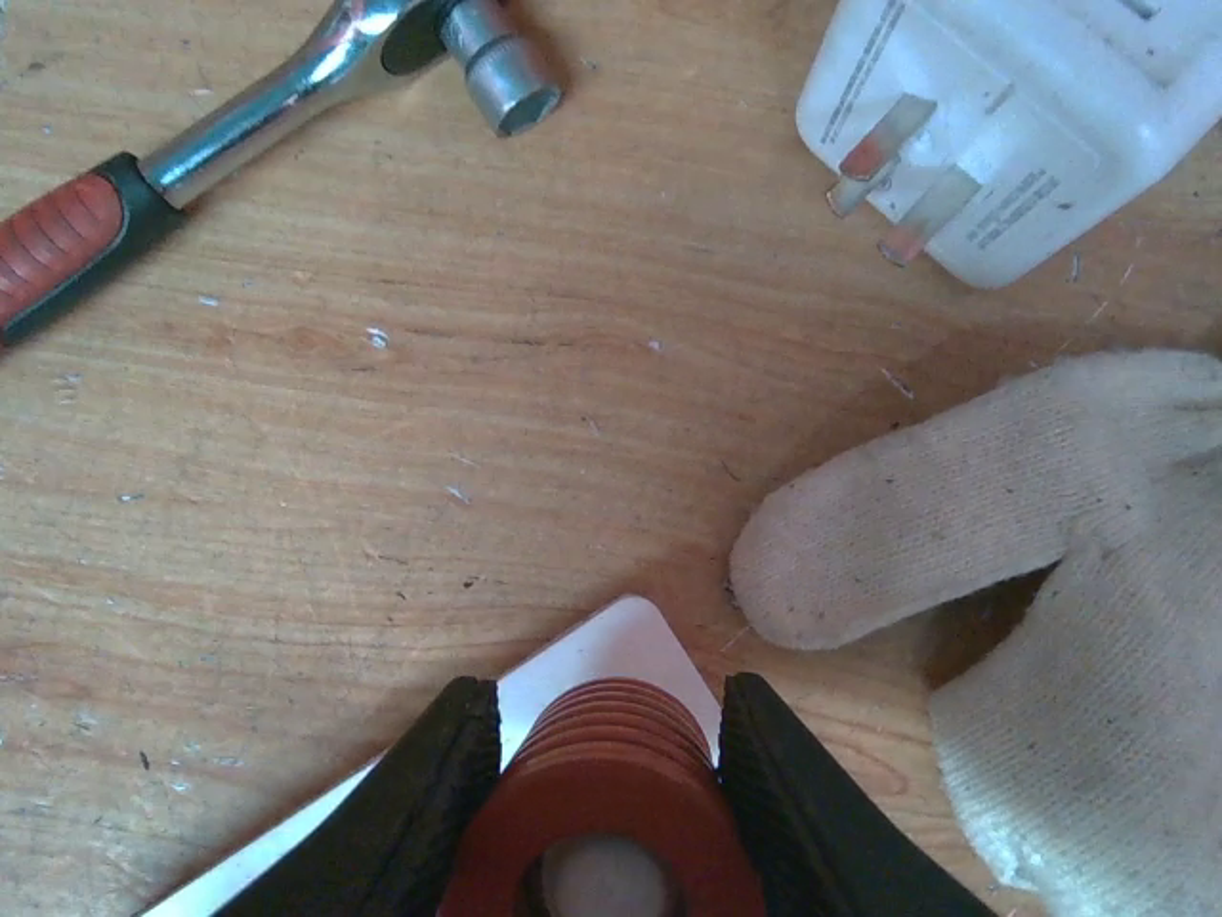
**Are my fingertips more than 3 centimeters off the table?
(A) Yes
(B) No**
A

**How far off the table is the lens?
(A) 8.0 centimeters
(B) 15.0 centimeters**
B

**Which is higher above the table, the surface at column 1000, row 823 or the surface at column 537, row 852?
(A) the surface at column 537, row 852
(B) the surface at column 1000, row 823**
A

